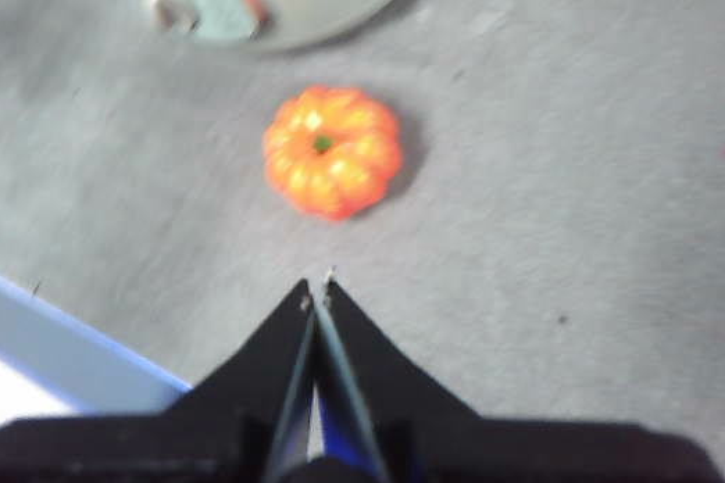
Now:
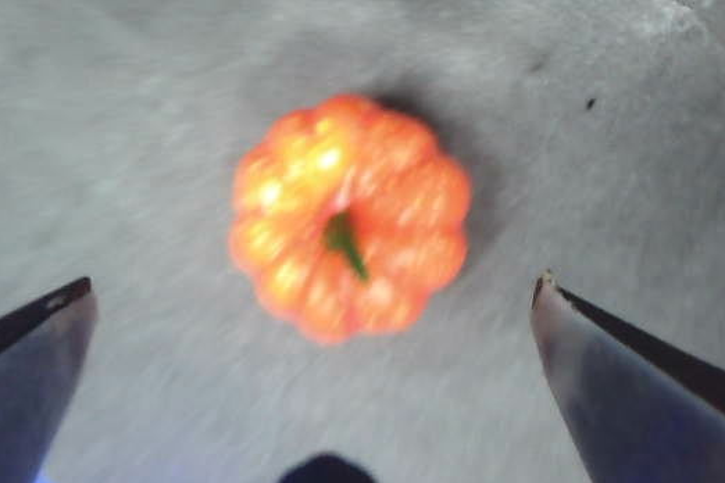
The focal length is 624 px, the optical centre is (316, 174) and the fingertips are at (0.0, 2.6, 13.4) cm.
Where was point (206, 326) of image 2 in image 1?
[266, 254]
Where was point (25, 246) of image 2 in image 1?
[152, 238]
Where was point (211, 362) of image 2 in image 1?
[273, 273]
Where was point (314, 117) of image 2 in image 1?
[298, 97]
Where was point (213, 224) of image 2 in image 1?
[260, 196]
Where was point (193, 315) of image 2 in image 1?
[257, 250]
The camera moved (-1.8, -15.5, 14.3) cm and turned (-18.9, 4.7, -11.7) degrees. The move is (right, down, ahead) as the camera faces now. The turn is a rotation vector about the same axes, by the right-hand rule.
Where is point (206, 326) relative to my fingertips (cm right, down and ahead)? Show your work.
Match in image 1: (266, 254)
Lens distortion: small
With the camera's turn undone = (266, 254) rotated by (18.9, -4.7, 11.7) degrees = (219, 29)
Disparity in y = 29 - 326 = -297 px
Pixels from centre = 29 - 174 = -145 px
Depth = (focal length × move down - pixels from centre × move ahead) / disparity = (624 × (-15.5) - (-145) × 14.3) / (-297) = (-9672 - (-2073.5)) / (-297) = -7598.5 / (-297) = 25.6 cm
Right of the camera = (x - centre x) × depth / focal length = (206 - 316) × 25.6 / 624 = -4.5 cm
Down from the camera = (y - centre y) × depth / focal length = (326 - 174) × 25.6 / 624 = 6.2 cm
Offset = (right, down, depth) - fingertips = (-4.5, 6.2, 25.6) - (0.0, 2.6, 13.4) = (-4.5, 3.6, 12.2) cm
Would the fingertips close on that exact spot? no
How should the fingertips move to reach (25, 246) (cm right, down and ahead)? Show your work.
Match in image 1: (152, 238)
Lens distortion: small
With the camera's turn undone = (152, 238) rotated by (18.9, -4.7, 11.7) degrees = (101, -13)
Disparity in y = -13 - 246 = -259 px
Pixels from centre = -13 - 174 = -187 px
Depth = (focal length × move down - pixels from centre × move ahead) / disparity = (624 × (-15.5) - (-187) × 14.3) / (-259) = (-9672 - (-2674.1)) / (-259) = -6997.9 / (-259) = 27.0 cm
Right of the camera = (x - centre x) × depth / focal length = (25 - 316) × 27.0 / 624 = -12.6 cm
Down from the camera = (y - centre y) × depth / focal length = (246 - 174) × 27.0 / 624 = 3.1 cm
Offset = (right, down, depth) - fingertips = (-12.6, 3.1, 27.0) - (0.0, 2.6, 13.4) = (-12.6, 0.5, 13.6) cm
Would the fingertips close on that exact spot? no
